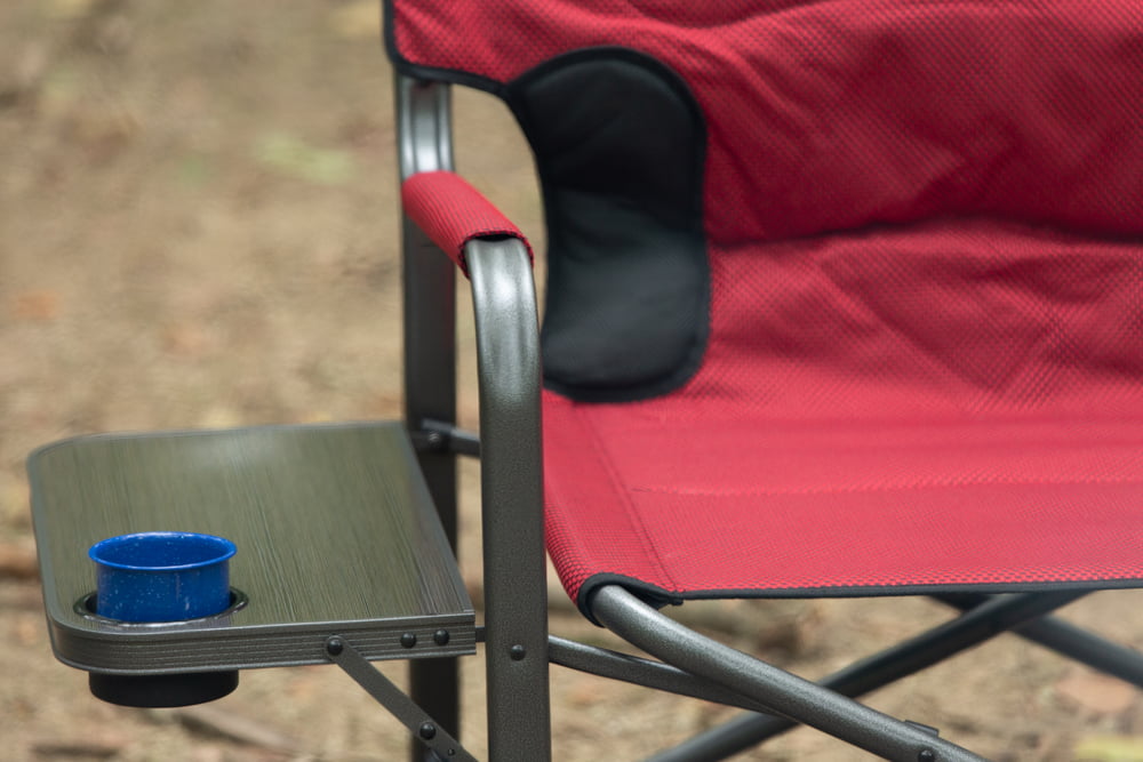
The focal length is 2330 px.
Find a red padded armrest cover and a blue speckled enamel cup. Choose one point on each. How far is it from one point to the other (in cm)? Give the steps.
Red padded armrest cover: at (454, 213), depth ≈ 137.1 cm
Blue speckled enamel cup: at (161, 576), depth ≈ 129.3 cm
Gap in the image plane ≈ 26.1 cm
Depth gap = 137.1 - 129.3 = 7.8 cm
Total distance = sqrt(gap in the image plane^2 + depth gap^2) = sqrt(26.1^2 + 7.8^2) = 27.2 cm
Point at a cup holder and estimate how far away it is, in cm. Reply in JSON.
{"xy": [199, 622], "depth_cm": 129.6}
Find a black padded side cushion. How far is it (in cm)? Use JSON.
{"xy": [617, 223], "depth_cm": 176.9}
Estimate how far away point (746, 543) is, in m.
1.396
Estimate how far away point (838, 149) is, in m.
1.758
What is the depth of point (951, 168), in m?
1.762
